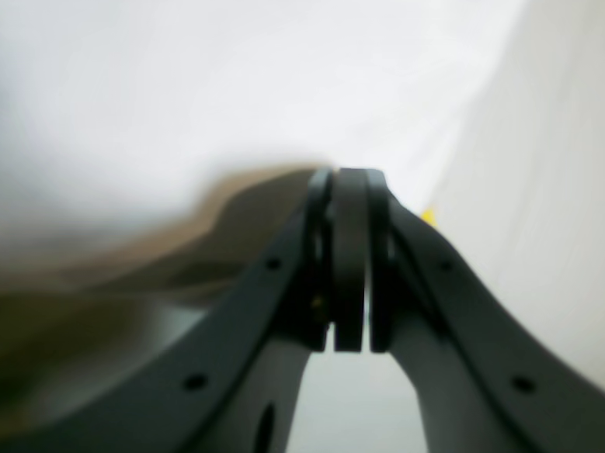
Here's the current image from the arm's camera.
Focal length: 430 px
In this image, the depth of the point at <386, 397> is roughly 8.4 in.
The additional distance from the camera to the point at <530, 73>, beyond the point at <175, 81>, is 3.0 in.
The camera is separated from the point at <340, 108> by 6.4 in.
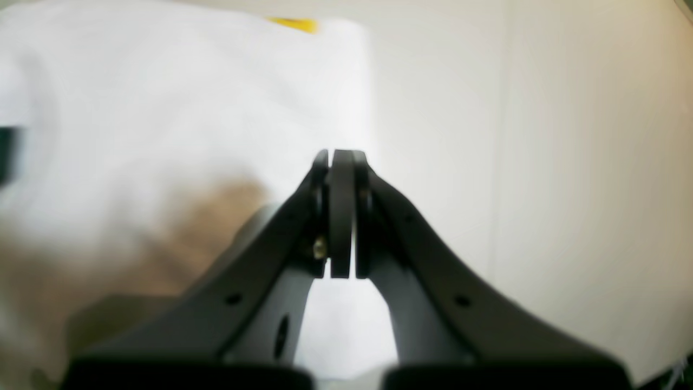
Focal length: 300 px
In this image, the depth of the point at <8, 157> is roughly 6.0 in.
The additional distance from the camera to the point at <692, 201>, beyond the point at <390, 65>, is 8.1 in.
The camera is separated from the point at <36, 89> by 6.2 in.
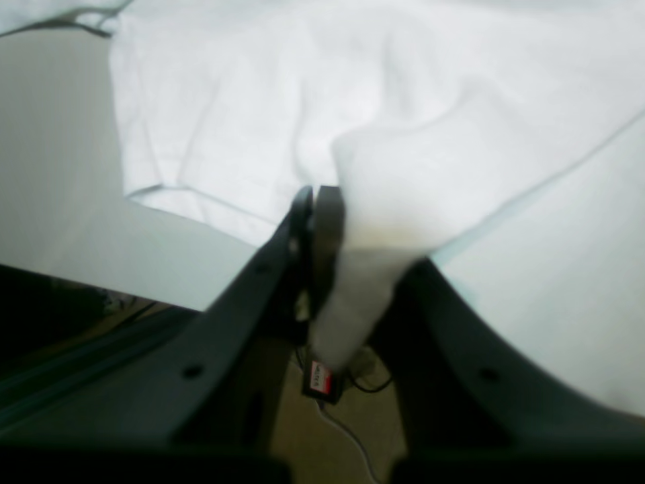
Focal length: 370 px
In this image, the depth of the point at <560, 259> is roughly 4.4 in.
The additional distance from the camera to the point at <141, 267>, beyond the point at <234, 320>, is 4.0 in.
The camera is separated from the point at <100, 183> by 6.8 in.
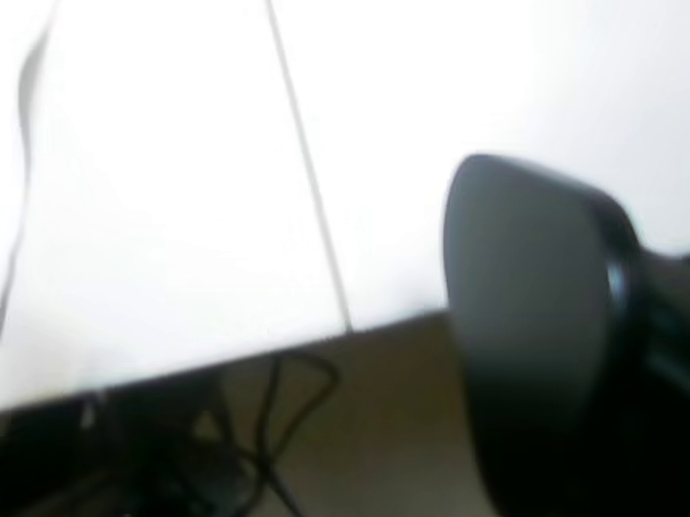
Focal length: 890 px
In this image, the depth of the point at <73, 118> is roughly 7.3 in.
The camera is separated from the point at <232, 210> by 7.2 in.
